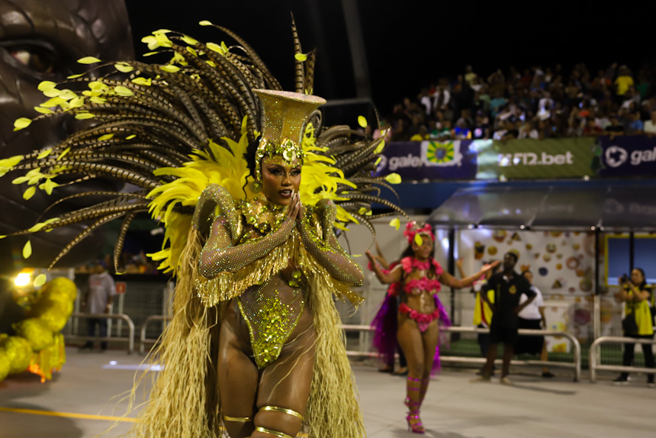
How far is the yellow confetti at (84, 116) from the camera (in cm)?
304.4
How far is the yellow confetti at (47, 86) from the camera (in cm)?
275.4
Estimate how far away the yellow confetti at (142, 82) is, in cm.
316.0
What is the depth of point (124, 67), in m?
2.924
